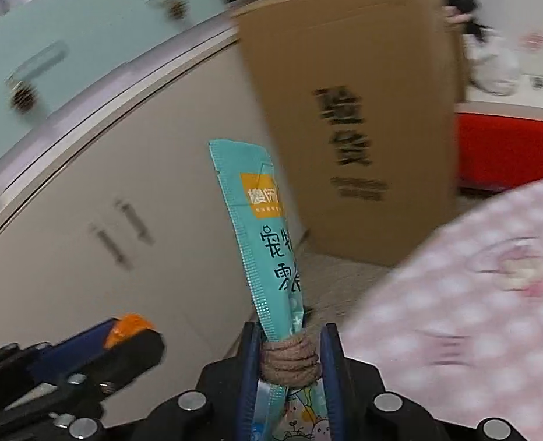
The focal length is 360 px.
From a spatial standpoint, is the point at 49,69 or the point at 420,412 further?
the point at 49,69

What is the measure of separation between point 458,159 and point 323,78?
2.002ft

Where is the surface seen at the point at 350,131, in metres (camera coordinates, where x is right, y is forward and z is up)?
(0.186, 0.828, 0.213)

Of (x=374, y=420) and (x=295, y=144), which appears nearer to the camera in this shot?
(x=374, y=420)

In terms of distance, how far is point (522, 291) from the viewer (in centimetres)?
17.8

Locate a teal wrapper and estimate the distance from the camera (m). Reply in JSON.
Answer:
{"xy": [271, 258], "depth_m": 0.104}

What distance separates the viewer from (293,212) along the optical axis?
3.757 ft

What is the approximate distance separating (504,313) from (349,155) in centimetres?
74.4

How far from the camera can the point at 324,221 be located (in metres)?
1.110

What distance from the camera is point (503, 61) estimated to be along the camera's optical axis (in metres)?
0.887

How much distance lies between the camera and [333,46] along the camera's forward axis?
0.689m

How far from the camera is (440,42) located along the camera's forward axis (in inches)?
26.49

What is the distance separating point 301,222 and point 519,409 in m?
1.063

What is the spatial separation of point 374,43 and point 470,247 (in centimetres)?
56.8

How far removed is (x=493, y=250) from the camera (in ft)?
0.684

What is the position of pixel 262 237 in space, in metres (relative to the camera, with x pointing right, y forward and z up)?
(-0.003, 0.104, -0.005)

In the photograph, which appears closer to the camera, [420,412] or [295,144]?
[420,412]

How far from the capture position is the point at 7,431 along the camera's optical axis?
7.2cm
